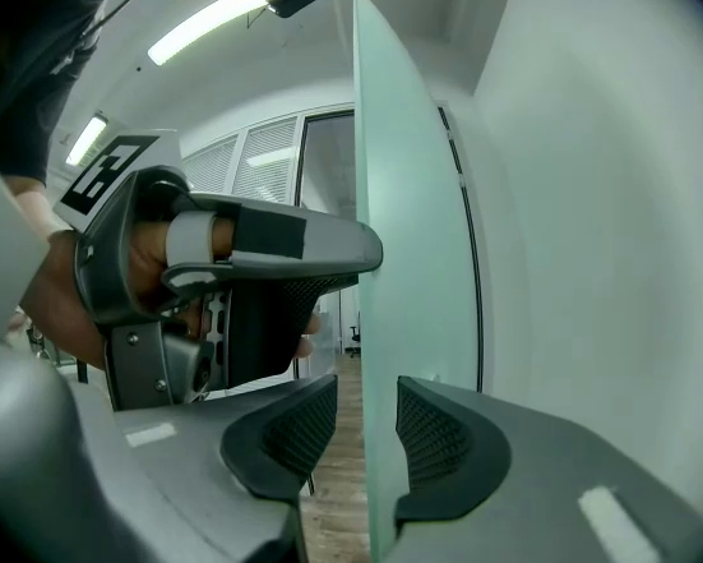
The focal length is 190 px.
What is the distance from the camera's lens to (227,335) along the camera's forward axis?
99mm

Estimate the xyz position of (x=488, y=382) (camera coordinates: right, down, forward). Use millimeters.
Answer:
(565, 423, 636)

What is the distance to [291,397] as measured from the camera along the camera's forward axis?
0.234 ft

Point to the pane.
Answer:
(406,224)

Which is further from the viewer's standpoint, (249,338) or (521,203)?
(521,203)

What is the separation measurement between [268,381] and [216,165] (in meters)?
1.352

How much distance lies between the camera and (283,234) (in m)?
0.080

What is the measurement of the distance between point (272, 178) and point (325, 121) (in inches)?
18.28

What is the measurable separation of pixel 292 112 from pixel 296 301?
1395 millimetres

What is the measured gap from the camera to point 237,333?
103 millimetres

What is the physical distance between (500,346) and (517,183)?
73.9 centimetres

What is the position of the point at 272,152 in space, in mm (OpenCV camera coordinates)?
(-460, -734, 959)

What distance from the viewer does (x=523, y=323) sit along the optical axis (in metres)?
0.635

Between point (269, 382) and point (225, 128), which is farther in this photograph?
point (225, 128)

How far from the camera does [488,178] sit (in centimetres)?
73.4

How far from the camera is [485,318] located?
2.222 ft

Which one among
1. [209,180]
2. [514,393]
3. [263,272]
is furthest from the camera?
[209,180]

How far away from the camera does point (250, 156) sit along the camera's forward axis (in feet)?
3.262
